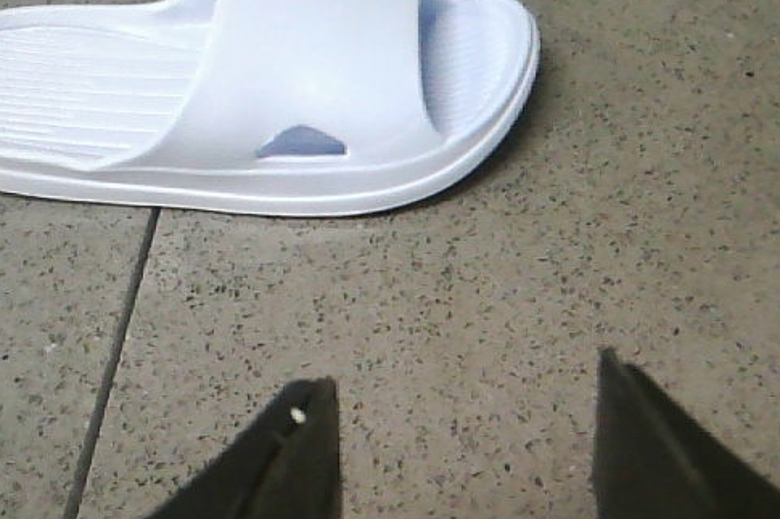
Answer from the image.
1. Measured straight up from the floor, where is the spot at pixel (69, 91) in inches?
1 in
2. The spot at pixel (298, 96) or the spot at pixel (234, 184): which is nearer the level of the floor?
The spot at pixel (234, 184)
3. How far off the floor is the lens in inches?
9 in
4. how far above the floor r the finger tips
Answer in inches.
5 in
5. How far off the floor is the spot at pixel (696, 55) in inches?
0 in
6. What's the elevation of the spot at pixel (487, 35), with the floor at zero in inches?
1 in
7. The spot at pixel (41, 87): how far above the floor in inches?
1 in
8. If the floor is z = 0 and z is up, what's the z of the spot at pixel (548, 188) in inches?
0 in
